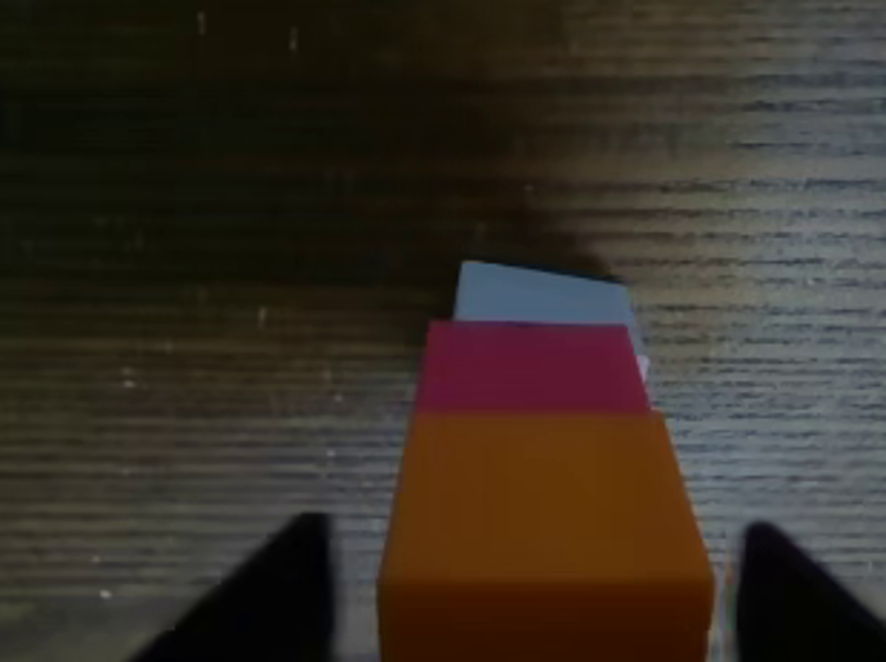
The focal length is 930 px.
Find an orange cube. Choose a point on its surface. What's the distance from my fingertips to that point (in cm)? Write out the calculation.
Where the fingertips would meet: pixel (524, 575), depth ≈ 9.6 cm
Orange cube: pixel (546, 588), depth ≈ 6.8 cm
Ahead = object depth − fingertip depth = 6.8 − 9.6 = -2.8 cm
Right of the fingertips ≈ 0.2 cm
Down from the fingertips ≈ -0.9 cm
Total distance = √(ahead² + right² + down²) = √((-2.8)² + 0.2² + (-0.9)²) = 2.9 cm
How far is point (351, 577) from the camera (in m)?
0.160
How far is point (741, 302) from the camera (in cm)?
14.7
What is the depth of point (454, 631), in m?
0.069
